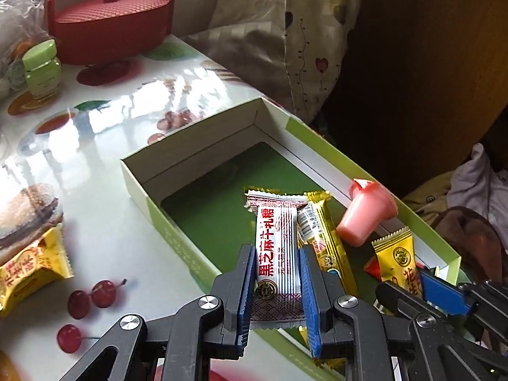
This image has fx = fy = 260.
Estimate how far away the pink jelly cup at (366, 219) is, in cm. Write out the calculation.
Physical size ≈ 5.1 cm
Edge pixels: (358, 246), (379, 183)
Size in the image = √((379 − 358)² + (246 − 183)²) = 66 px
Depth = focal length × physical size ÷ size in the image = 260 × 5.1 ÷ 66 = 20.1 cm
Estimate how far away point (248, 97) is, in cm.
30.2
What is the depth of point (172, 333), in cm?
6.4
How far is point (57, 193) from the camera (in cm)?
15.8
